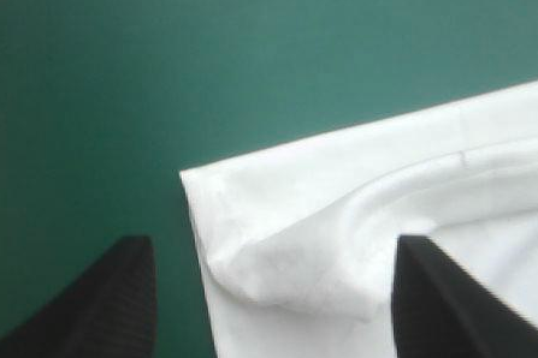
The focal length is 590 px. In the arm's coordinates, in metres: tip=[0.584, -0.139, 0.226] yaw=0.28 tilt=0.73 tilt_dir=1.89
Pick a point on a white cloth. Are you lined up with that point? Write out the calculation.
White cloth: pixel (532, 179)
Where the gripper would land if it went straight down: (289, 317)
Gap right in the image ≈ 0.113 m
Gap up in the image ≈ 0.057 m
Image right, in the arm's axes = (cos(yaw), sin(yaw)) = (cos(0.28), sin(0.28)) = (0.961, 0.276)
Image up, in the arm's axes = (-sin(yaw), cos(yaw)) = (-0.276, 0.961)
Move = gap right × image right + gap up × image up = 0.113 × (0.961, 0.276) + 0.057 × (-0.276, 0.961) = (0.093, 0.086) m
New position = tip + move = (0.584, -0.139) + (0.093, 0.086) = (0.677, -0.053) m
Length of the move = √(0.093² + 0.086²) = 0.127 m
Lined up (within 0.02 m)? 0.127 ≥ 0.02, so no
